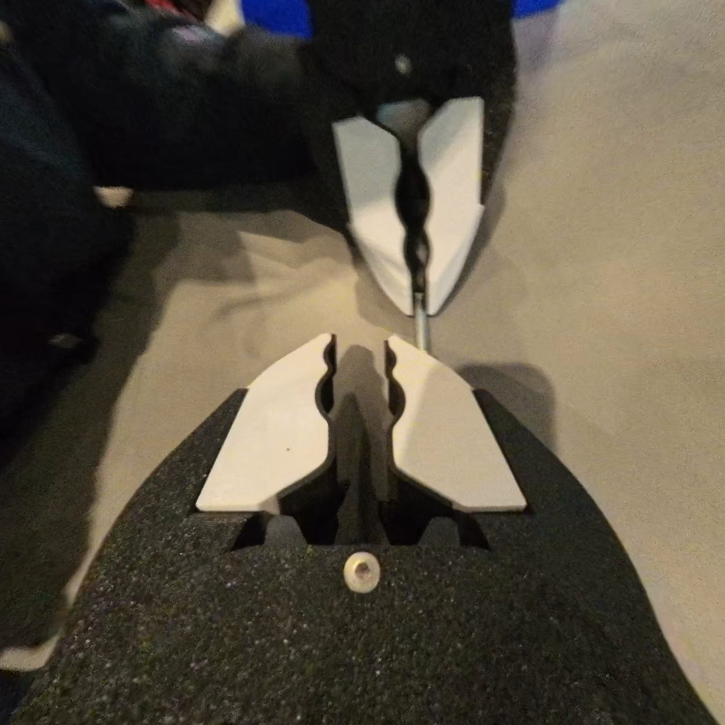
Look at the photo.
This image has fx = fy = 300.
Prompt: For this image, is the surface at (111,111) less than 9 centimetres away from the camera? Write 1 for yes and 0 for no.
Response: 0

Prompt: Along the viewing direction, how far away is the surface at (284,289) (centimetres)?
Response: 19.5 centimetres

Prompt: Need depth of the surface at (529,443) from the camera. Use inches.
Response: 3.0 inches

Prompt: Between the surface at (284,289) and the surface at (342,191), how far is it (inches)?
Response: 2.9 inches

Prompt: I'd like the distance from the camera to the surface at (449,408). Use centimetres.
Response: 8.6 centimetres

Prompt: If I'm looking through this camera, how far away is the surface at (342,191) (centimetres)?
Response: 14.5 centimetres

